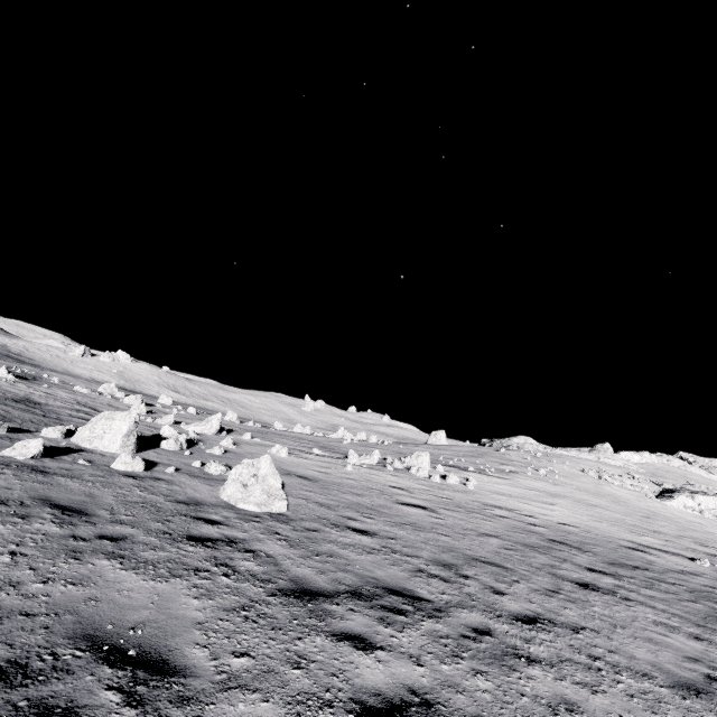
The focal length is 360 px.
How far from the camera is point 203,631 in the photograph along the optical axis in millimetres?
3840

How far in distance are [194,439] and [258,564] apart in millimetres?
12479

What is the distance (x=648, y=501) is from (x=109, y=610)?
148 ft

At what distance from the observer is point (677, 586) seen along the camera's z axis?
11031mm

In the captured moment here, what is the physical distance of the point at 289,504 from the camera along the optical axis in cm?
1002

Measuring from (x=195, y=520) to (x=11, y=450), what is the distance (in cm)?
509

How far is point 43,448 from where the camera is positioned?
28.3ft

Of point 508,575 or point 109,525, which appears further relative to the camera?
point 508,575

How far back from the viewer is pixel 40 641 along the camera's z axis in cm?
314

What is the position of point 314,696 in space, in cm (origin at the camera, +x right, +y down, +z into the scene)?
(-41, 313, 332)

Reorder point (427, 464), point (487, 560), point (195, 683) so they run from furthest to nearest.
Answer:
point (427, 464) > point (487, 560) > point (195, 683)

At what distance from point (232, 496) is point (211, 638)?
17.8 feet

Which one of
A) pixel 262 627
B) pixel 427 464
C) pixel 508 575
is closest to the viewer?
pixel 262 627

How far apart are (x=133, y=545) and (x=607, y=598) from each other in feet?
33.3

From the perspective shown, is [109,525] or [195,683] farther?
[109,525]

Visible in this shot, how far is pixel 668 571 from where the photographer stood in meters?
12.7

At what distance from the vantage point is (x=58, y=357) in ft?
218

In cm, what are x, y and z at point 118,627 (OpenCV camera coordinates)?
(-238, 267, 356)

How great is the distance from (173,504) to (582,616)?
8554 mm

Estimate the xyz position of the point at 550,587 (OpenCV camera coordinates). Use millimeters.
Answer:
(4421, 5272, 8250)

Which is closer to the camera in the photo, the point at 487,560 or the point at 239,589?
the point at 239,589

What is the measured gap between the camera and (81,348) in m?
71.9

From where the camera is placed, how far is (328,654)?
397 centimetres
